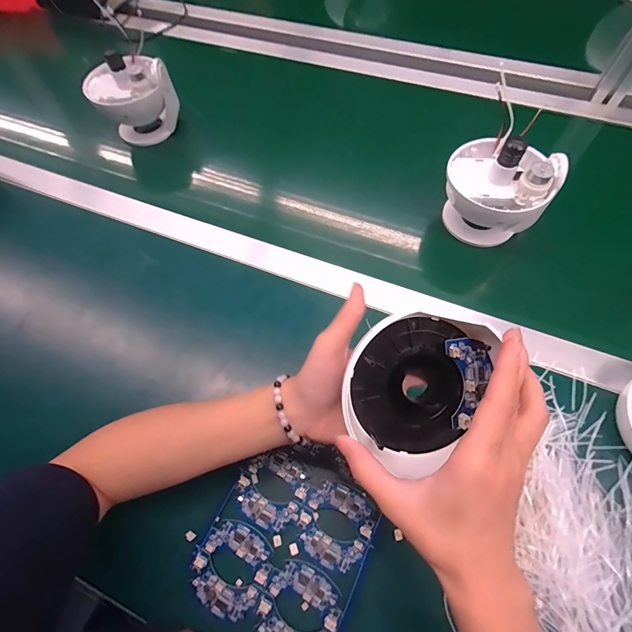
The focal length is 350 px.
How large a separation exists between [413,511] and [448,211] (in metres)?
0.389

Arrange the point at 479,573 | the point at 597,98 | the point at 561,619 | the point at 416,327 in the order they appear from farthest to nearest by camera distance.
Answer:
1. the point at 597,98
2. the point at 561,619
3. the point at 416,327
4. the point at 479,573

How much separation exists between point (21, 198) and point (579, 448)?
0.736 m

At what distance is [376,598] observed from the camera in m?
0.296

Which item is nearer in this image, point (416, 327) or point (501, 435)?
point (501, 435)

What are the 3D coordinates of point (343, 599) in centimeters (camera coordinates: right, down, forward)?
(2.2, 23.2, 28.4)

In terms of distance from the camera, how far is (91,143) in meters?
1.605

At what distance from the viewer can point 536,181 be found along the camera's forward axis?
37.7 cm

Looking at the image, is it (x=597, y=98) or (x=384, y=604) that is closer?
(x=384, y=604)

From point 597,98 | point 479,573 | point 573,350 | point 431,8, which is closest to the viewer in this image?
point 479,573

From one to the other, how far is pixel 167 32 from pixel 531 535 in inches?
41.81

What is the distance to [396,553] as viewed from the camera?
0.996 ft

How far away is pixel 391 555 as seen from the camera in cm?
30.3

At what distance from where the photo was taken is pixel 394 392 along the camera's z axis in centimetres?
25.0

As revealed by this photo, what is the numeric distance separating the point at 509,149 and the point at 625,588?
1.358 ft

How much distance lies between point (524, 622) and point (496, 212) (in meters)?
0.357

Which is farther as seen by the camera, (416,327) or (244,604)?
(244,604)

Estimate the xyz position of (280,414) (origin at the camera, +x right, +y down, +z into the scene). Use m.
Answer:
(-0.026, 0.072, 0.255)

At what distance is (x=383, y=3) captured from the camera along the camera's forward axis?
1196mm

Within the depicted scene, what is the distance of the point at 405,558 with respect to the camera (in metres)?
0.303

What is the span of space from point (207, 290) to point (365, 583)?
347 mm

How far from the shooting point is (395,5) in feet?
3.960

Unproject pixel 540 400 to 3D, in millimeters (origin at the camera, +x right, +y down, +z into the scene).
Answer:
(136, 52, 212)
